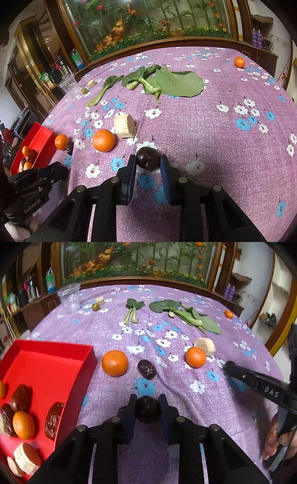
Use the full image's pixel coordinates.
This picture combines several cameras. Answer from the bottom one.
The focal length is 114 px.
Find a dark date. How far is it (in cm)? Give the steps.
Position in the image: (147, 369)
Edges: (139, 360), (153, 377)
Size in pixels = sqrt((153 - 139)**2 + (377 - 360)**2) = 22 px
Actual size ~ 2.8 cm
Distance = focal length * actual size / size in pixels = 114 * 2.8 / 22 = 14.5 cm
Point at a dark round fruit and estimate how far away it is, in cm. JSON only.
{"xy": [148, 411], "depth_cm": 10.3}
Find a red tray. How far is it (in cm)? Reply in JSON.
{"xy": [82, 372], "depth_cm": 11.2}
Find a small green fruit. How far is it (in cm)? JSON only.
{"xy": [95, 307], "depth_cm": 25.7}
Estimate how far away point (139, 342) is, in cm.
18.5
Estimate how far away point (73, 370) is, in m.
0.14
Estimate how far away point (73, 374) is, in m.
0.14
